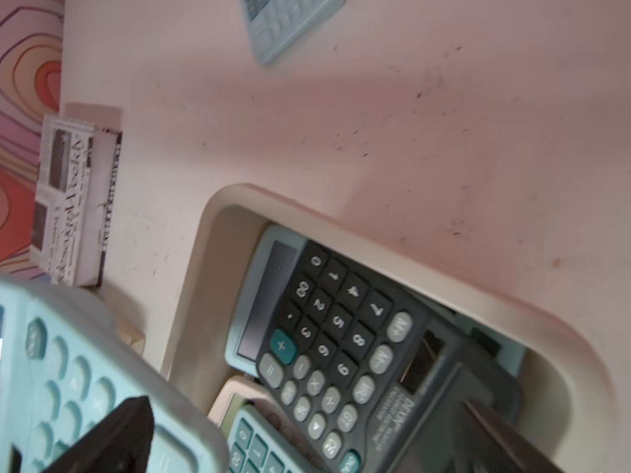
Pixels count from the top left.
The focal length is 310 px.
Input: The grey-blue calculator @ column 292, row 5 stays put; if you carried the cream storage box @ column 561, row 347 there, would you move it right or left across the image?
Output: left
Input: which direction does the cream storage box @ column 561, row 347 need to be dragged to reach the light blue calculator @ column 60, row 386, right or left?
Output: left
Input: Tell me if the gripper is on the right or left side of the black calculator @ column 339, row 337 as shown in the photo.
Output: left
